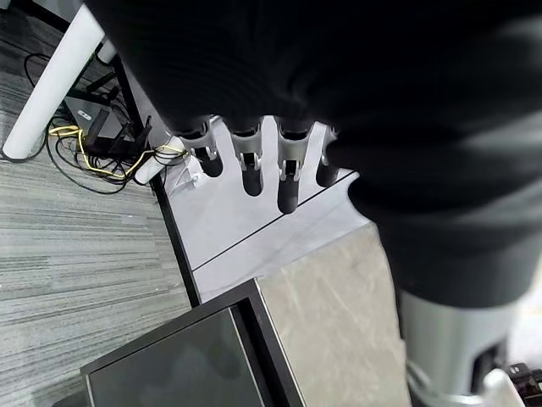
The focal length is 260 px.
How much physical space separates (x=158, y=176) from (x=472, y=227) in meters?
1.135

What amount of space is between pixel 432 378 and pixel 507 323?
27 millimetres

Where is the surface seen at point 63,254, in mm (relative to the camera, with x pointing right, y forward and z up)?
(-557, 691, -93)

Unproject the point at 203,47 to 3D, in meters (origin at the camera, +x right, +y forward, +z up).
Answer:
(-0.017, 0.061, 0.039)

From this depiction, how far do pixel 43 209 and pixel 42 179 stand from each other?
9.2 cm

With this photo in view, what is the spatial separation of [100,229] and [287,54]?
916 mm

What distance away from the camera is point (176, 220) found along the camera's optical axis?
3.301 ft

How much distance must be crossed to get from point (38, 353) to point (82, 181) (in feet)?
1.566

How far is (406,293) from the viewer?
0.072 metres

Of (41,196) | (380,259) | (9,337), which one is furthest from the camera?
(41,196)

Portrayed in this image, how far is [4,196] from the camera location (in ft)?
2.085

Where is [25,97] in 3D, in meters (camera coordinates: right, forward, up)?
(-0.734, 0.767, 0.354)

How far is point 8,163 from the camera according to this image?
67.1 centimetres

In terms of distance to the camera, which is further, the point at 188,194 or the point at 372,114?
the point at 188,194

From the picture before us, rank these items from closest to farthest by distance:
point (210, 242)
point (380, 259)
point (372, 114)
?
point (372, 114)
point (380, 259)
point (210, 242)

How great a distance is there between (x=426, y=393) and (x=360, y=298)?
0.559ft

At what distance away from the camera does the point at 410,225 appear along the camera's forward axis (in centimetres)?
5.9

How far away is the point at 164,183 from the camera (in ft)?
3.391

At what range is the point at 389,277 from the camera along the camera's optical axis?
0.236m

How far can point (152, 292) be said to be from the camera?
2.780 feet

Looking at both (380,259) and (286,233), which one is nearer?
(380,259)

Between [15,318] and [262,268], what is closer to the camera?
[15,318]

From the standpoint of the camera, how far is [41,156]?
2.459 ft
